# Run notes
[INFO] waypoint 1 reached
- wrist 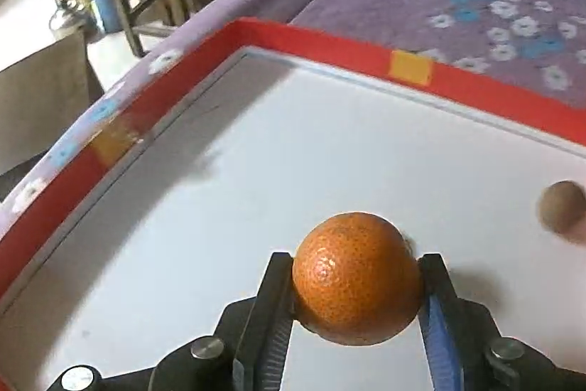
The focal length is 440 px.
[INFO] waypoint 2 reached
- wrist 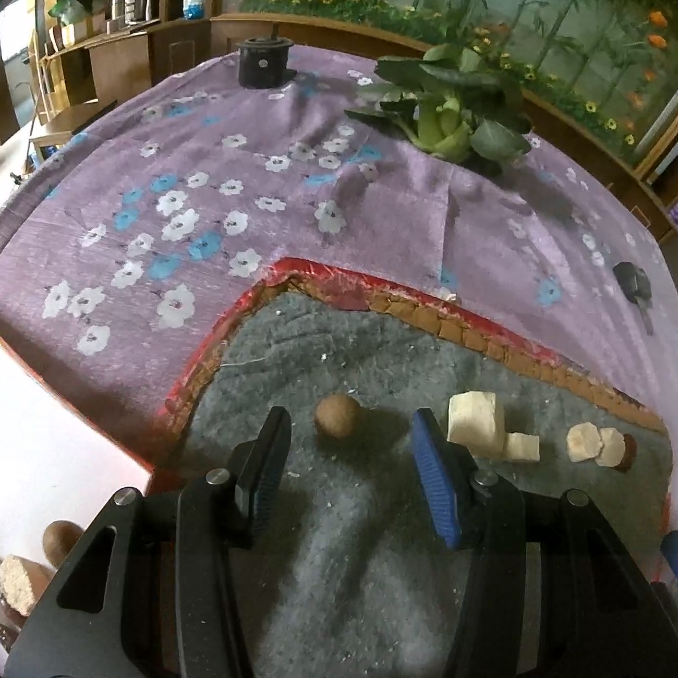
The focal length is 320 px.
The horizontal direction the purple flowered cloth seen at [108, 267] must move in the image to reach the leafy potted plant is right.
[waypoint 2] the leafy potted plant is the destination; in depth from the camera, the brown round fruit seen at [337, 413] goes farther
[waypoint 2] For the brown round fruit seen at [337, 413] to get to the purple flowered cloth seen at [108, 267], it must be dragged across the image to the left.
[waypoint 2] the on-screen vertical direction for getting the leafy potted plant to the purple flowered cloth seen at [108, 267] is down
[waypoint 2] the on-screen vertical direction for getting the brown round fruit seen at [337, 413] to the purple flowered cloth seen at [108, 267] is up
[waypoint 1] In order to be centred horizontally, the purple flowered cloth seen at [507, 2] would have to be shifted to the left.
